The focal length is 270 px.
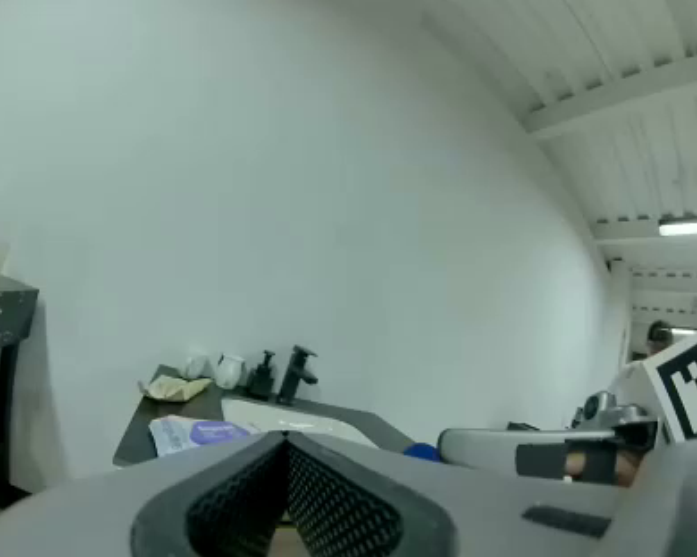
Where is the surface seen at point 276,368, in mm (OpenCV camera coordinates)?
(-219, 283, 788)

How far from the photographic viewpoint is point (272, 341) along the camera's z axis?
786 mm

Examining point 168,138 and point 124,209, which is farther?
point 168,138

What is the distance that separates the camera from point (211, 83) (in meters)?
0.711

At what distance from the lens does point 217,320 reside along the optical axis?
0.706 metres

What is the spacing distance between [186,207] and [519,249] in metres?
1.606

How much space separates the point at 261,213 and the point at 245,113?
0.347 meters

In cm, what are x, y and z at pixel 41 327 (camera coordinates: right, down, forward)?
(-83.0, 12.0, 43.2)

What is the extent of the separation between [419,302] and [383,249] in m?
0.261

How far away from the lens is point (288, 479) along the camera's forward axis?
8.5 cm

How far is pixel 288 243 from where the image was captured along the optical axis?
82.2cm

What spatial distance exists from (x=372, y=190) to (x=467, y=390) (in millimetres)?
1005

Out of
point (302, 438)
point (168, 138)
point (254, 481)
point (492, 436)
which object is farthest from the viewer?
point (168, 138)

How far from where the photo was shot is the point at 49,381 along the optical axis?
0.430 metres

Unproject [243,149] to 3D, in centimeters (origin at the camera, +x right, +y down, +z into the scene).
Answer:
(-30.6, -41.3, 76.0)

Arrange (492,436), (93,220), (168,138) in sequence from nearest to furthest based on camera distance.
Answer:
1. (492,436)
2. (93,220)
3. (168,138)

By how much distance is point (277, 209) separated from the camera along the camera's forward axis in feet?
2.651

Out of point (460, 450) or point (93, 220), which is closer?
point (460, 450)

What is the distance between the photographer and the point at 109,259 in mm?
552

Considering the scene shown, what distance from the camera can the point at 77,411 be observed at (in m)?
0.466

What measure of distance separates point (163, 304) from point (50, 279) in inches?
13.60

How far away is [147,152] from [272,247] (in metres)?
0.479

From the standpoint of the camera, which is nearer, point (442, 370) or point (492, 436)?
point (492, 436)
